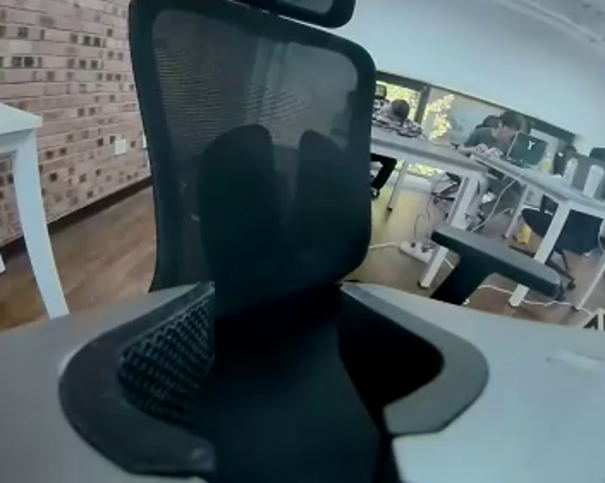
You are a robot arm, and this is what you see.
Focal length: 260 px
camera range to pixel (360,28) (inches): 93.1
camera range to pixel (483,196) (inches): 90.9
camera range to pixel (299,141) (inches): 16.9
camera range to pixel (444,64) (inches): 98.4
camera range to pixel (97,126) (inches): 40.2
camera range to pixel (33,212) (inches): 17.9
